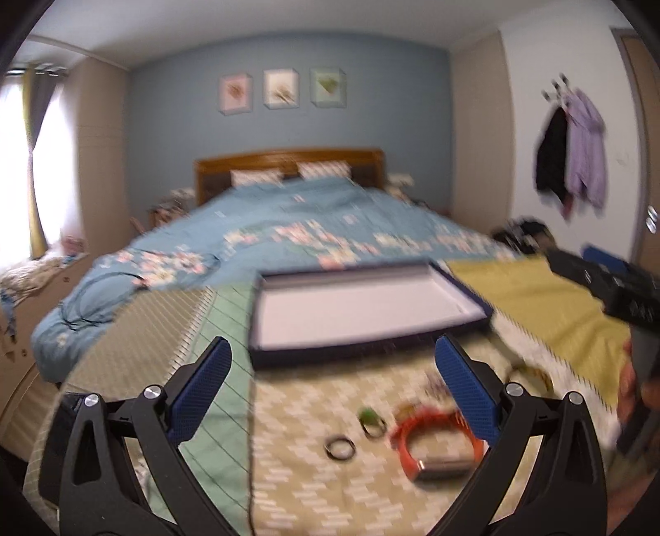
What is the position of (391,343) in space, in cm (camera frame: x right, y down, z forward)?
(6.0, 8.1, 24.9)

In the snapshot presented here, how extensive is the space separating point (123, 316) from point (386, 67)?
2.838 m

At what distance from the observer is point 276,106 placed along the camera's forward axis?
2032 millimetres

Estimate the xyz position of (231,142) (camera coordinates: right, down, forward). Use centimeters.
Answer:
(-97.6, -118.6, 209.7)

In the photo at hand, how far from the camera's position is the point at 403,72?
6.593 ft

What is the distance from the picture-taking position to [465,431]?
0.514ft

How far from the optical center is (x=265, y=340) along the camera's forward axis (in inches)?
11.13

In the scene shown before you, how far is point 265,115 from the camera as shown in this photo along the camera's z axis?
2.051 m

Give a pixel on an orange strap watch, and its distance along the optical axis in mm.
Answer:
(437, 447), 148 mm

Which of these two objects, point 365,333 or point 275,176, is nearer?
point 365,333

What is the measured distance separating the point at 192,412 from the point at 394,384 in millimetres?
199

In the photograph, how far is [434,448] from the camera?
148 mm

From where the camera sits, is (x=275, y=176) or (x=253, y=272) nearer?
(x=253, y=272)

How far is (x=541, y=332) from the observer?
0.256 m

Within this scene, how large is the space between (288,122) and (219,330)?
2324mm

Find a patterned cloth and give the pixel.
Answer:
[314,487]

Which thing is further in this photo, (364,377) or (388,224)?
(388,224)

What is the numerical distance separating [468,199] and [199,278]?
2.521 metres

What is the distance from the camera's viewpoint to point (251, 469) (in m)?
0.133

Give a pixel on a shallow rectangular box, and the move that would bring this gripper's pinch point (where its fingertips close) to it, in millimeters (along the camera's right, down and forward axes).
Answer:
(363, 307), offset (43, 24, 220)

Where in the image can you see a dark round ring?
(340,447)
